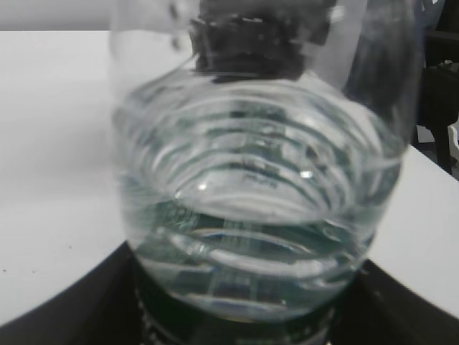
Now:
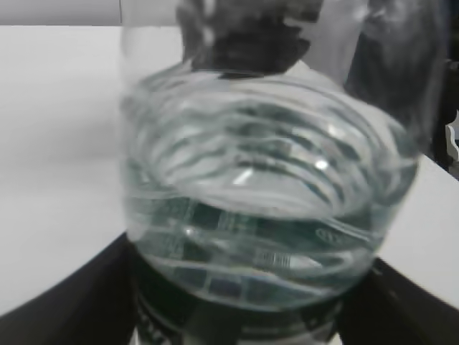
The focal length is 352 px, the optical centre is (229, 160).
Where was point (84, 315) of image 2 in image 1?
on the gripper
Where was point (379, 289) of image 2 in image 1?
on the gripper
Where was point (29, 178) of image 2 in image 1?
[32, 183]
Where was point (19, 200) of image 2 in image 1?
[23, 205]
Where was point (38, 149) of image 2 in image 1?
[41, 153]
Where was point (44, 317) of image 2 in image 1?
on the gripper
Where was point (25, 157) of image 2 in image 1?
[29, 161]
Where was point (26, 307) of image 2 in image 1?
on the gripper
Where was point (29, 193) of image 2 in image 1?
[33, 198]
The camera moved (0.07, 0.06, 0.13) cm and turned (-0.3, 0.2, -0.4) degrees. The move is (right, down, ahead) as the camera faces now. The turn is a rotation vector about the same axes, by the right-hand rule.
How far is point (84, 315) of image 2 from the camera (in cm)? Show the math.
Same point in image 1: it moves with the camera, so can't triangulate
Estimated depth: about 7.4 cm
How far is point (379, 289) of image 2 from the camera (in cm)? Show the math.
Same point in image 1: it moves with the camera, so can't triangulate
Estimated depth: about 8.2 cm
